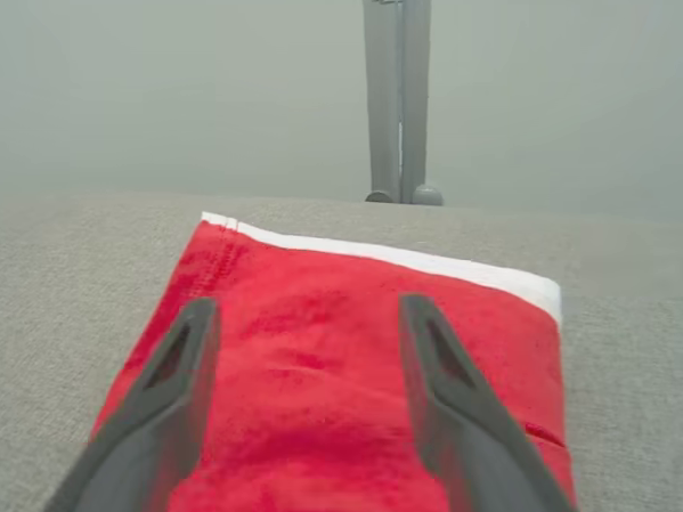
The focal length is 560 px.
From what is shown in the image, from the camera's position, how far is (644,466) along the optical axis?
21.4 cm

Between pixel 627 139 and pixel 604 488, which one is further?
pixel 627 139

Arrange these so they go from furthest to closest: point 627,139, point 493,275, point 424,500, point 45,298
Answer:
point 627,139 > point 45,298 > point 493,275 > point 424,500

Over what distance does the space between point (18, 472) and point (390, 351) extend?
0.527 feet

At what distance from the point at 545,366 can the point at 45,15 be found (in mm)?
715

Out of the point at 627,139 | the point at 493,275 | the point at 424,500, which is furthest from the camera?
the point at 627,139

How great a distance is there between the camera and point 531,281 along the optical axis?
23.3 centimetres

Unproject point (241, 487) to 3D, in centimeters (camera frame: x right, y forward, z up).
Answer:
(-3.1, 17.1, -7.2)

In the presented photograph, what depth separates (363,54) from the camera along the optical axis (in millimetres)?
603

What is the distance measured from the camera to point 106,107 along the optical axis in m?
0.70

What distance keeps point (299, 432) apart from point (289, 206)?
0.25m

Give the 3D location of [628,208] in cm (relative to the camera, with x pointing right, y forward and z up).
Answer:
(30.2, 62.4, 5.0)

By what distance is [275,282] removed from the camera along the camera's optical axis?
222 millimetres

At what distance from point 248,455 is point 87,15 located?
653mm

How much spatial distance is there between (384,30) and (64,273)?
1.343 feet

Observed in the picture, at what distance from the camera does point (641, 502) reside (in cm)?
20.2

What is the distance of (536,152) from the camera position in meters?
0.62

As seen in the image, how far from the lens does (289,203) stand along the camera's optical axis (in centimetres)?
42.2

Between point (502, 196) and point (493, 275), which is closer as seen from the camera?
point (493, 275)

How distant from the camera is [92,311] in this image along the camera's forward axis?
1.006ft

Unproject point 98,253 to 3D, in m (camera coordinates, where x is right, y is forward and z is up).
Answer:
(-0.165, 0.366, 0.002)

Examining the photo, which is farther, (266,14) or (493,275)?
(266,14)

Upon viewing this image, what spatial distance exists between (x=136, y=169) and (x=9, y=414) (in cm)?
54.6
